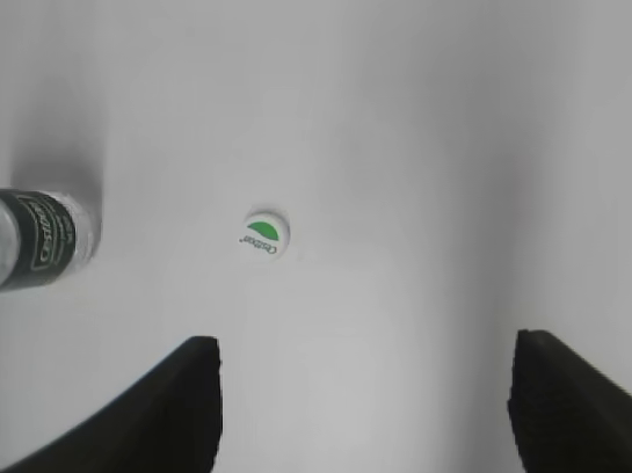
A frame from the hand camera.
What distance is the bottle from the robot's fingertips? 262mm
